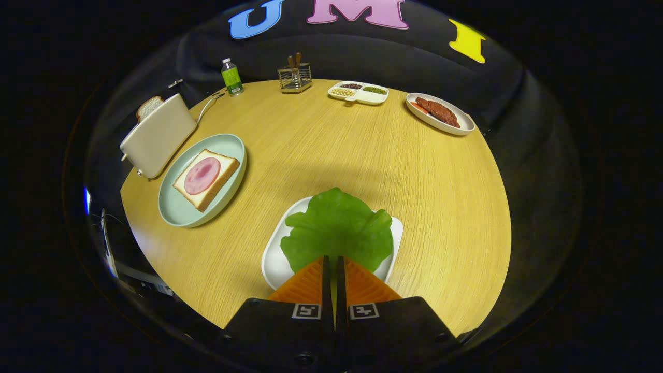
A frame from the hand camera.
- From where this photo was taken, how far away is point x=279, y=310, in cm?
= 6.4
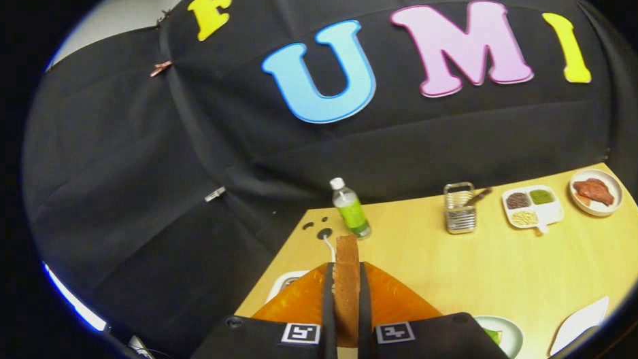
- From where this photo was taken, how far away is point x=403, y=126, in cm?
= 58.2
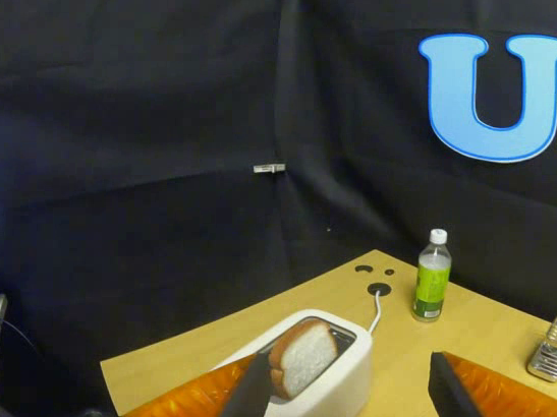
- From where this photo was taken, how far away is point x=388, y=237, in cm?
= 88.0
